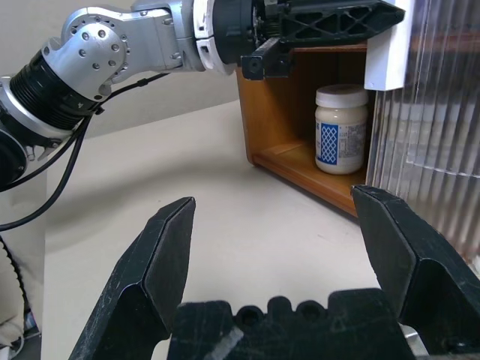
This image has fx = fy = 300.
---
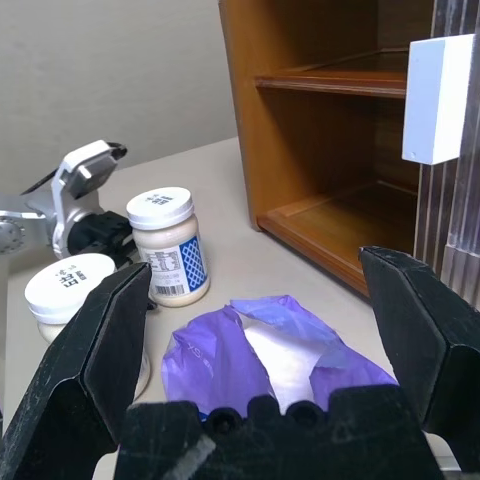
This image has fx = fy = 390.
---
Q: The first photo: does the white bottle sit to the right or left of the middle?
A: right
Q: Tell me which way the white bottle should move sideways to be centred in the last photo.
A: right
